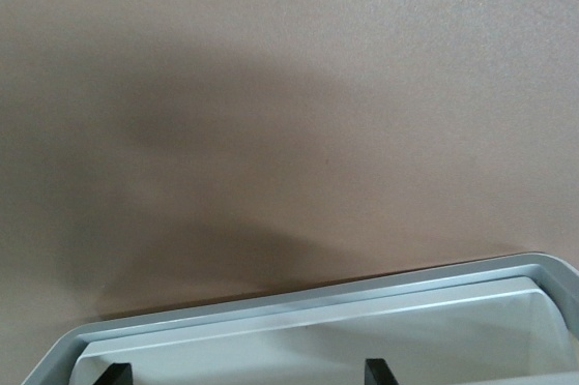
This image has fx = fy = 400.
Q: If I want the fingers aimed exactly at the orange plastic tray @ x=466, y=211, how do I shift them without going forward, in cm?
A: not found
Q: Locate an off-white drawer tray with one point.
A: x=356, y=322
